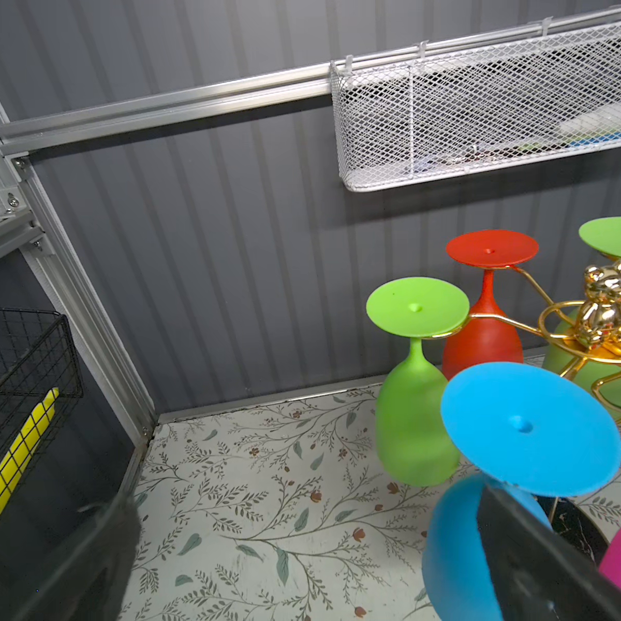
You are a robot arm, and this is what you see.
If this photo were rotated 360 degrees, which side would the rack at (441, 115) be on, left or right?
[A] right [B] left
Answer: A
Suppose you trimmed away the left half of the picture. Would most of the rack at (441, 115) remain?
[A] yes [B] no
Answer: A
